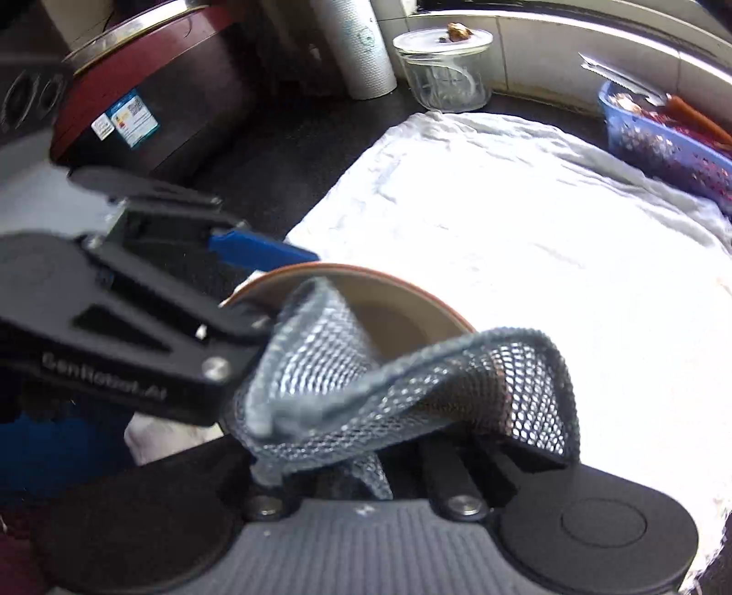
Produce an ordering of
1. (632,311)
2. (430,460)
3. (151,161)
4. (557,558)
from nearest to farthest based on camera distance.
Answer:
(557,558) → (430,460) → (632,311) → (151,161)

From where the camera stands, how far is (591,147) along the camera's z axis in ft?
0.682

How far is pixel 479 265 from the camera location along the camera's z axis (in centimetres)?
19.5

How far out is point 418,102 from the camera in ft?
1.113

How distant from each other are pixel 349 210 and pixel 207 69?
0.313m

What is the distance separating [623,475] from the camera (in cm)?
11.2

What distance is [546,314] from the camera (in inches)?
6.54

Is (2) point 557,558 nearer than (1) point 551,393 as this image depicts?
Yes

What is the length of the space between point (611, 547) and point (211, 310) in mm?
119

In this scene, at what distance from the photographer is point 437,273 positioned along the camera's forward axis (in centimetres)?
20.3

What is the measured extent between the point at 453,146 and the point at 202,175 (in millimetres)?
341

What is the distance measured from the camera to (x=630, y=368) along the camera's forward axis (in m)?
0.135

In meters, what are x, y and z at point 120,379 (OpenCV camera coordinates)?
(-0.066, 0.015, 0.074)

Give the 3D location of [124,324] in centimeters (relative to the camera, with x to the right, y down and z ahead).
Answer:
(-6.6, 0.0, 7.7)

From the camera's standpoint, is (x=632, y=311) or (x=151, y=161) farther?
(x=151, y=161)

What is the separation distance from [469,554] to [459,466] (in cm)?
2.8

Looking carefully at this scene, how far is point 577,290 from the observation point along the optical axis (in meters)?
0.166

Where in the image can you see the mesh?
(402, 374)
